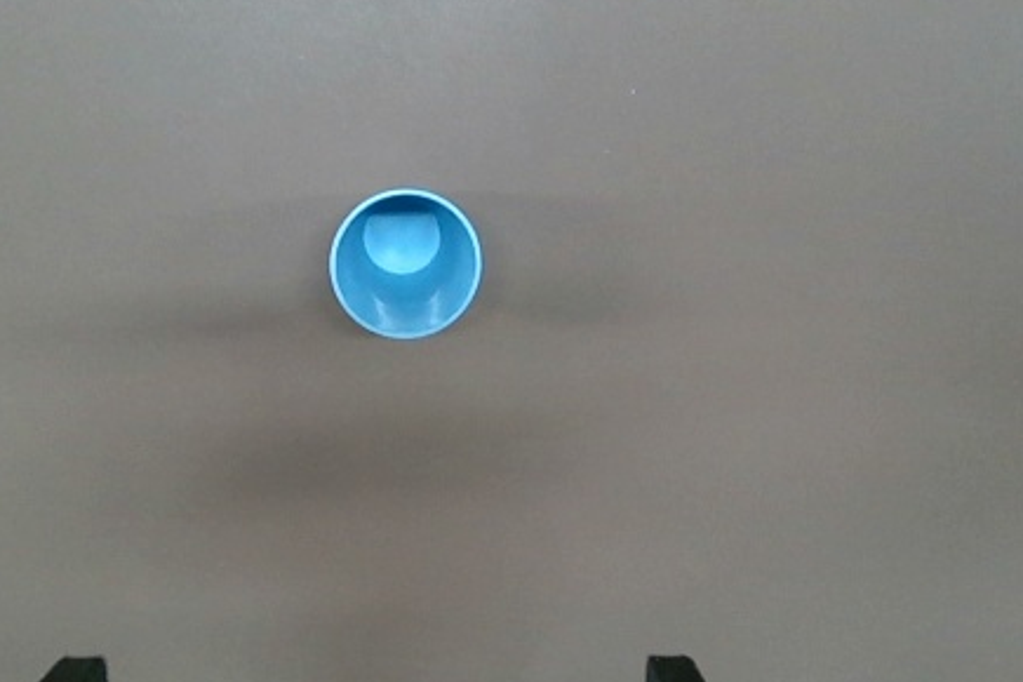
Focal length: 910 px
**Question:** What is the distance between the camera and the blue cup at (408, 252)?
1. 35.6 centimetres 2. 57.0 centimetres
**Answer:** 2. 57.0 centimetres

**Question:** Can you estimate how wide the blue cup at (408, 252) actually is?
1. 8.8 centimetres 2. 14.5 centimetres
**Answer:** 1. 8.8 centimetres

